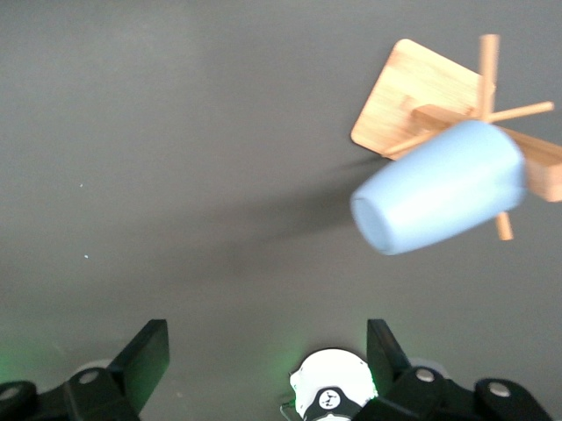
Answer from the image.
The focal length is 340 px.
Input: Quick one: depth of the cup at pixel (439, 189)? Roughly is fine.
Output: Approximately 22 centimetres
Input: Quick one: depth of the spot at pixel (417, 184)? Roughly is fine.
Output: Approximately 23 centimetres
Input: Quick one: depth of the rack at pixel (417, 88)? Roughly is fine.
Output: Approximately 49 centimetres
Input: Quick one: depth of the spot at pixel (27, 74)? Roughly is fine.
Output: Approximately 54 centimetres
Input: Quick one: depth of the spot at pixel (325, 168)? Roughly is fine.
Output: Approximately 56 centimetres
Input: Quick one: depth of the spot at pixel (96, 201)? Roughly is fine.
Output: Approximately 62 centimetres
